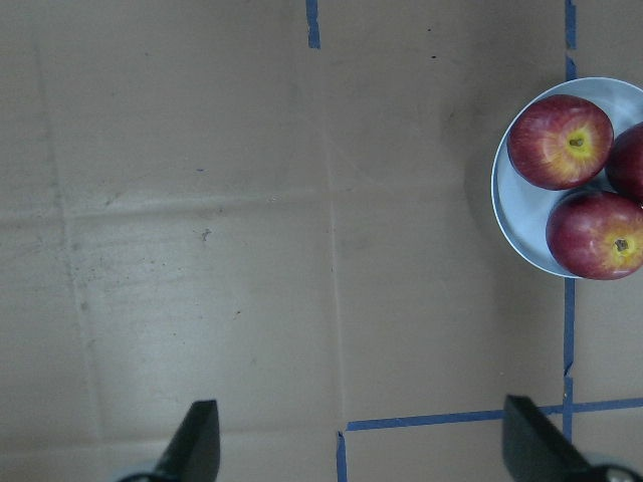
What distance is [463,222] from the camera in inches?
17.66

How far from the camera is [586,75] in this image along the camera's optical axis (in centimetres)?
43.2

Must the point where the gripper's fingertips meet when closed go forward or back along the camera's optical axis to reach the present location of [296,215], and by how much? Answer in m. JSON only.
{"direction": "forward", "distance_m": 0.284}

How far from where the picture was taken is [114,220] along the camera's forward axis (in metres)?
0.439

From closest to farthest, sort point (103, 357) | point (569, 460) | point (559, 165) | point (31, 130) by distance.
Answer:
point (569, 460) → point (559, 165) → point (31, 130) → point (103, 357)

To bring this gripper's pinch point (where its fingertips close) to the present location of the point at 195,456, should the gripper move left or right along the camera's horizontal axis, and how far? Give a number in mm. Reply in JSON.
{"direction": "left", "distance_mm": 45}

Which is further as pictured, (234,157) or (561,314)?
(561,314)

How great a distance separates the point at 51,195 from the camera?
434mm

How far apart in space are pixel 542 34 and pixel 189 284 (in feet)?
1.330

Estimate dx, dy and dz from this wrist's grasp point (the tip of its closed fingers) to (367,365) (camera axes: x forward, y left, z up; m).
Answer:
(0.306, -0.029, -0.068)

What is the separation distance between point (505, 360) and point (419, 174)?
20.9cm

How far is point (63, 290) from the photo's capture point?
1.465ft

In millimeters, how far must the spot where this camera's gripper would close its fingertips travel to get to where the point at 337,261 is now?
293

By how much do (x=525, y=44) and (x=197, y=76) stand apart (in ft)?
0.994

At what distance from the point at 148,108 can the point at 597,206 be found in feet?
1.331

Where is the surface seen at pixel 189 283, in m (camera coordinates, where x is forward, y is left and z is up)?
(0.449, 0.134, -0.044)

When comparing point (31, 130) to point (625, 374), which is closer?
point (31, 130)

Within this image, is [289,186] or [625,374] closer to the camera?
[289,186]

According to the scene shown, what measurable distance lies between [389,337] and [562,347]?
177 mm

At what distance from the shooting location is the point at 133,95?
0.424 m

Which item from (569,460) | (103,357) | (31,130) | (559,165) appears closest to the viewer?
(569,460)

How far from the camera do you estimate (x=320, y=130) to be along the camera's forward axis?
1.420 ft

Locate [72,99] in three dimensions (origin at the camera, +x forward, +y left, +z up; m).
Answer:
(0.422, 0.233, 0.126)

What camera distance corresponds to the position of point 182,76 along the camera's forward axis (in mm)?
423

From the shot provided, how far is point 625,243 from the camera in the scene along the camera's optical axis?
1.261 feet

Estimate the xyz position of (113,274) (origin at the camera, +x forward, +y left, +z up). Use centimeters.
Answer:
(44.6, 20.6, -3.5)

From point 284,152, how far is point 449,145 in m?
0.155
